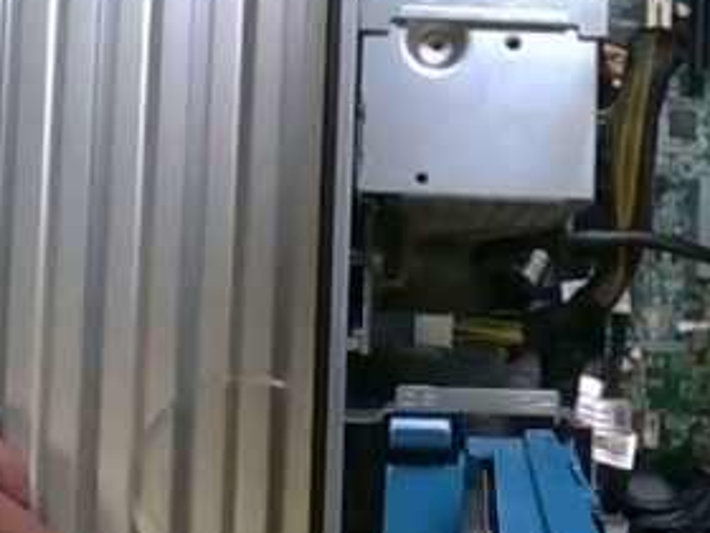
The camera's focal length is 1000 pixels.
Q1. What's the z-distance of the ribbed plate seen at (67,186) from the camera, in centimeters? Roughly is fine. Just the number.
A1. 45

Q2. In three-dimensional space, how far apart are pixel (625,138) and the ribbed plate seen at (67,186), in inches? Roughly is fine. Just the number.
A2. 10

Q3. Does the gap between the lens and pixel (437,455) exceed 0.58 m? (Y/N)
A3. N

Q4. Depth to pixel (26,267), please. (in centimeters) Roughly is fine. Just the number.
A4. 45

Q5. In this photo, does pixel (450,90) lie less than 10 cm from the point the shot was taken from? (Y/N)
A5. N

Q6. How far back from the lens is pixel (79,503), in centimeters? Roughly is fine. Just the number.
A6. 44

